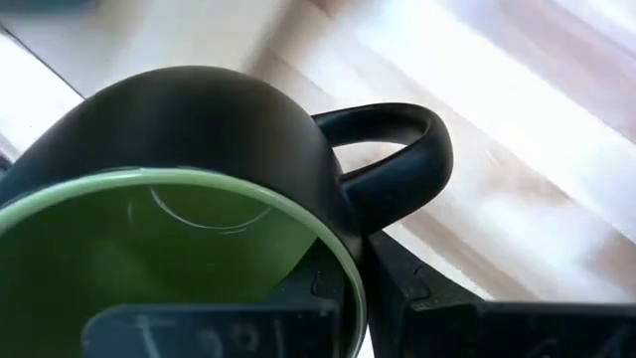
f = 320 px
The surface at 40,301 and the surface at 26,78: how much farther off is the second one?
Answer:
220mm
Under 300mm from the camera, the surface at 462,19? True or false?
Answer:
True
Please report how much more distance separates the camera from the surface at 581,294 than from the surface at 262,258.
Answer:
66mm
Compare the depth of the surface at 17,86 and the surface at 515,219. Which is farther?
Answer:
The surface at 17,86
